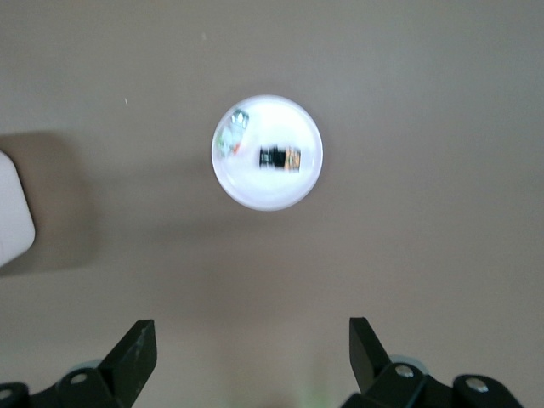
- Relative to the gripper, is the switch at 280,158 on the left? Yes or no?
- No
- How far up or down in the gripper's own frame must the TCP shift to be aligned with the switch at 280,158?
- 9.2 centimetres up
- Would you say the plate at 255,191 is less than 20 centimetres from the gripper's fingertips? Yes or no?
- No
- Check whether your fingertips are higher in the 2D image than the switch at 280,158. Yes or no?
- No
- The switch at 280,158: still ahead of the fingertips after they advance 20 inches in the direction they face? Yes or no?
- No
